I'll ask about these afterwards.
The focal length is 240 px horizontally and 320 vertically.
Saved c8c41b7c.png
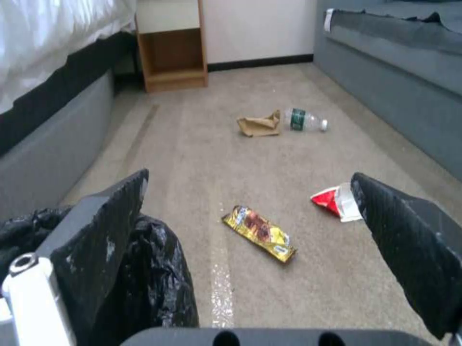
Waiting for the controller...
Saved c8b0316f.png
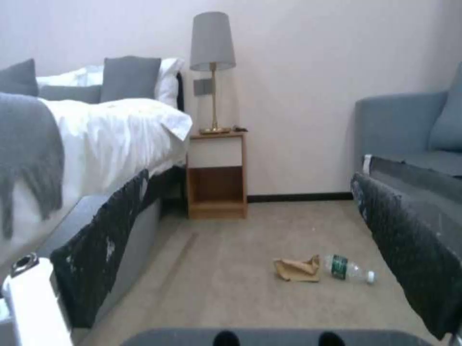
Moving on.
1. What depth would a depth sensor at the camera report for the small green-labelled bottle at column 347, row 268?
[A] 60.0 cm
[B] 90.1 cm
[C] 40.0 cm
B
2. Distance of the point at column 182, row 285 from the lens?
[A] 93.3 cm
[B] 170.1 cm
A
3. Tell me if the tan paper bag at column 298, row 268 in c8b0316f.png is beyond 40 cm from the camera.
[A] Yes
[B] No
A
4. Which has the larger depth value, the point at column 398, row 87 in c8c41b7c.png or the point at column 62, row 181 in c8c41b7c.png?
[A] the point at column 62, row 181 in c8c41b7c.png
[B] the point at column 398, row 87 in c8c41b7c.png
B
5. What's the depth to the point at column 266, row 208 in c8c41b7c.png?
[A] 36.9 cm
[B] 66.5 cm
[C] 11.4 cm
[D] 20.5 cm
B
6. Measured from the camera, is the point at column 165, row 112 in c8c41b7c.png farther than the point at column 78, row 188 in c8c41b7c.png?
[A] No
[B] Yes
B
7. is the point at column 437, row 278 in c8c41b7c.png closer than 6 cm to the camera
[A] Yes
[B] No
B
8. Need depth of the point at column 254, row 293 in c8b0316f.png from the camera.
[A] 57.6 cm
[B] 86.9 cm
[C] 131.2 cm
B
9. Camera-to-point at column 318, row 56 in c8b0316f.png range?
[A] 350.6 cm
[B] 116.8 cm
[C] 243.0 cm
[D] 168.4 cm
D
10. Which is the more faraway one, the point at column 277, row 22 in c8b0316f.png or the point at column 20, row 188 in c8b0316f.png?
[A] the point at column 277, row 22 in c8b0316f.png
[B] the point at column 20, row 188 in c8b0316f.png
A
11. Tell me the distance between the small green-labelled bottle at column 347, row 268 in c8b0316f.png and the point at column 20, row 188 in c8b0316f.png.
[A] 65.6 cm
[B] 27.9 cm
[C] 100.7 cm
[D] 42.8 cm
C
